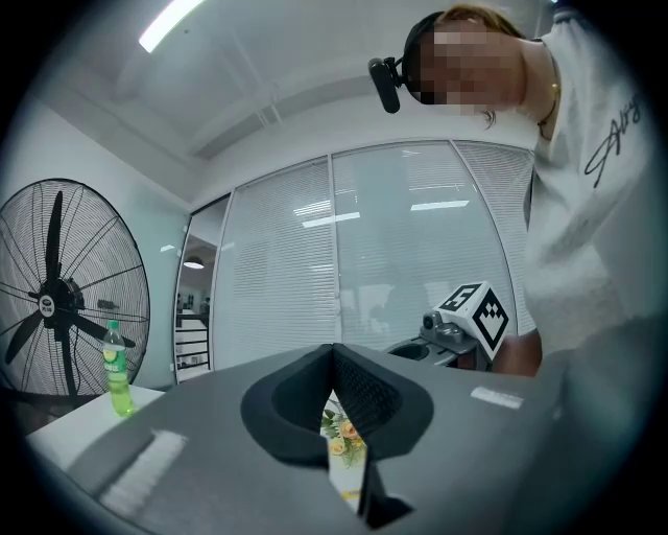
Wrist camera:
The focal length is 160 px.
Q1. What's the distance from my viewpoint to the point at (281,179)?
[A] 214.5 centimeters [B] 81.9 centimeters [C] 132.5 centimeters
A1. [C]

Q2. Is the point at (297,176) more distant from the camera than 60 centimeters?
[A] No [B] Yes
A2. [B]

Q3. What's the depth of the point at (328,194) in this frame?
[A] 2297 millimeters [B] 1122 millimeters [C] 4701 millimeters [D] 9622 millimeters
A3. [B]

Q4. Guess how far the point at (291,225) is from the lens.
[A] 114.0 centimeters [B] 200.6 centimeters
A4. [A]

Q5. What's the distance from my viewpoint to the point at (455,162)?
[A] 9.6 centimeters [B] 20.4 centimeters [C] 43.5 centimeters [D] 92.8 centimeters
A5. [D]

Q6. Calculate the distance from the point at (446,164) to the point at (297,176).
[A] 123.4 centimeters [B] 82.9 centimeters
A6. [A]

